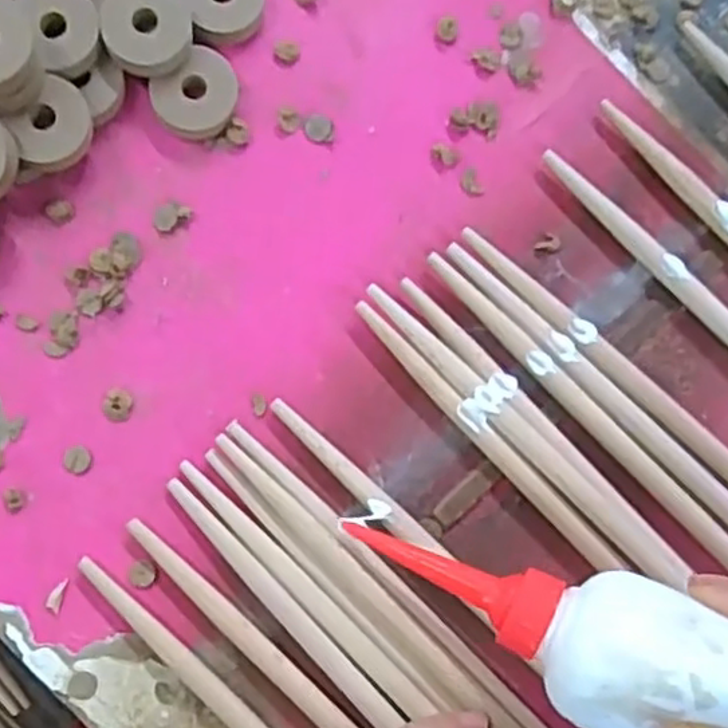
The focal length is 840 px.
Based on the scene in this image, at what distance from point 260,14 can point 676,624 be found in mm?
282

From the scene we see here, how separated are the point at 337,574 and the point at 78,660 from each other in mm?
106

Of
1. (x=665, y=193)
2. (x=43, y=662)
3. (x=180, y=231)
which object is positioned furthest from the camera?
(x=665, y=193)

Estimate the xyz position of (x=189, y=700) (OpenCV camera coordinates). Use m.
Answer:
(-0.068, 0.130, 0.312)

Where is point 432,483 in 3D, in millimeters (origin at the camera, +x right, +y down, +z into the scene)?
(27, 49, 342)

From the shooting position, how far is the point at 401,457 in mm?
343

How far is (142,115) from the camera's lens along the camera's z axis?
1.143ft

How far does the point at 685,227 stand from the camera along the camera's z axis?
380 millimetres

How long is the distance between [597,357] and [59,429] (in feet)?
0.72

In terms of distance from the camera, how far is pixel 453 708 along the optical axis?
0.31m

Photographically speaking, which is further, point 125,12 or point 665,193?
point 665,193

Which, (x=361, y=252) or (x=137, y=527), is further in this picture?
(x=361, y=252)

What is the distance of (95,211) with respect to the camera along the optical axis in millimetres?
340

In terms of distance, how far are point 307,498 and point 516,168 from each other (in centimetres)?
16.7

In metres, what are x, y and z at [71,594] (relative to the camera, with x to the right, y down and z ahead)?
(-0.113, 0.089, 0.312)

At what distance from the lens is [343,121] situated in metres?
0.36

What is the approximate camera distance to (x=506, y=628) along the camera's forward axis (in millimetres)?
287

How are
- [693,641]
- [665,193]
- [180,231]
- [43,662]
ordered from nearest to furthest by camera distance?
[693,641] → [43,662] → [180,231] → [665,193]

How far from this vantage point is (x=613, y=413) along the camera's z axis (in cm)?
35.2

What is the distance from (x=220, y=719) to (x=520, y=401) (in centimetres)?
17.2

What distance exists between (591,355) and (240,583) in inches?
6.65

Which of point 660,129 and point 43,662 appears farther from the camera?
point 660,129

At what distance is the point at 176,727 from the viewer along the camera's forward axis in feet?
1.01
